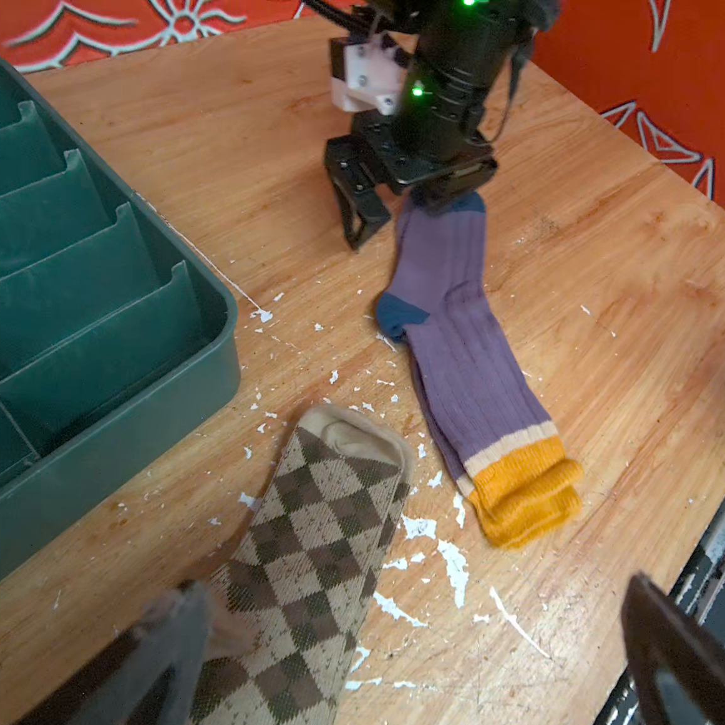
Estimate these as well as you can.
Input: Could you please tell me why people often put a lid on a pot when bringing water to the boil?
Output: A lid keeps the heat in, so the water boils faster.
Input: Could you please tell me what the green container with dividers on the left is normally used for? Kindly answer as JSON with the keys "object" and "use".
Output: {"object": "green divided container", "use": "storing and sorting small items in separate compartments"}
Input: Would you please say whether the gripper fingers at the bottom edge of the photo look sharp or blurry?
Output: Blurry and out of focus
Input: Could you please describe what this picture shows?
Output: A black robot arm with green lights reaches down to a wooden surface with patterned and colourful socks on it, beside a green divided container and in front of a red patterned backdrop.
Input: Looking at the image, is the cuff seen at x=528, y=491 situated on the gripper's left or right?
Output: right
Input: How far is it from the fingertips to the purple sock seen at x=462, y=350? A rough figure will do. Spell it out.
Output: two hundred sixty-six millimetres
